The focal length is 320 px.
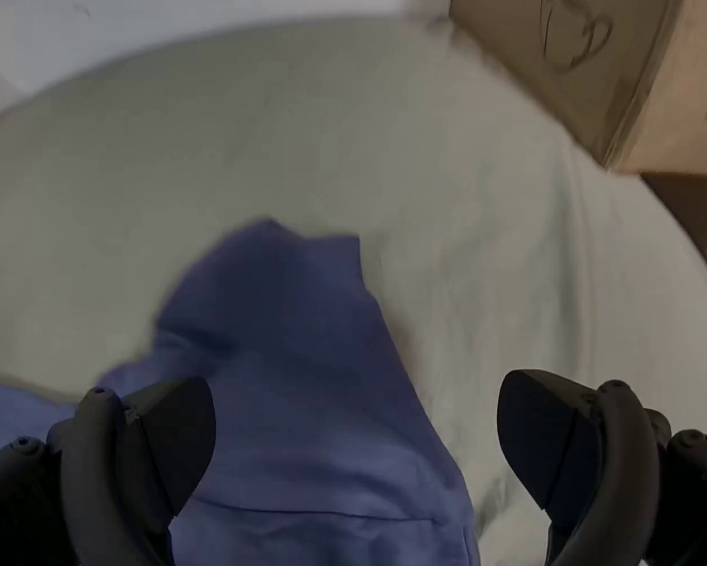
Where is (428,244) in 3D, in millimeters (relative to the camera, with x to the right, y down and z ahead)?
(47, -23, 199)

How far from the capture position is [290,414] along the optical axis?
0.491 feet

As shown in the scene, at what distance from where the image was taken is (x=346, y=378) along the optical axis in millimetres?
160

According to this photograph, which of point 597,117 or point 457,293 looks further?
point 597,117

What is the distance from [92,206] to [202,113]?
145mm

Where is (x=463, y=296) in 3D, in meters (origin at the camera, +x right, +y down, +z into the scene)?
(0.063, 0.009, 0.182)

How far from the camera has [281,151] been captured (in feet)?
0.798

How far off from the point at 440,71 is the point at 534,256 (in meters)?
0.263

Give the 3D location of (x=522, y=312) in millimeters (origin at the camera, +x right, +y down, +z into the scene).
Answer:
(98, 20, 175)

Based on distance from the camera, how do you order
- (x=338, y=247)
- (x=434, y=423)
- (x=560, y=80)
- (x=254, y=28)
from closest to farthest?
(x=434, y=423), (x=338, y=247), (x=560, y=80), (x=254, y=28)

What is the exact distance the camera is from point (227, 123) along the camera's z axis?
0.873ft

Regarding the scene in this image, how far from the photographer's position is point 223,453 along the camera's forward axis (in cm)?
14.1

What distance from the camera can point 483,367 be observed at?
161mm

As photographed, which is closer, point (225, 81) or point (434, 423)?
point (434, 423)

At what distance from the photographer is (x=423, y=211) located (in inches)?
8.35

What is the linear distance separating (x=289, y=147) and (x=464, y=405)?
22.5 centimetres

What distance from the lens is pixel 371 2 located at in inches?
19.04

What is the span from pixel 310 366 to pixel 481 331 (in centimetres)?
9.4

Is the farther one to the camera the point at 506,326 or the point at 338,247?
the point at 338,247

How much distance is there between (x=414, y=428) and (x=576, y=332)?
0.368 ft

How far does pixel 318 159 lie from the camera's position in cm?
23.8

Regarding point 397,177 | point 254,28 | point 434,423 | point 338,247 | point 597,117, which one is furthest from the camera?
point 254,28

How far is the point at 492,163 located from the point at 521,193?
0.037 meters
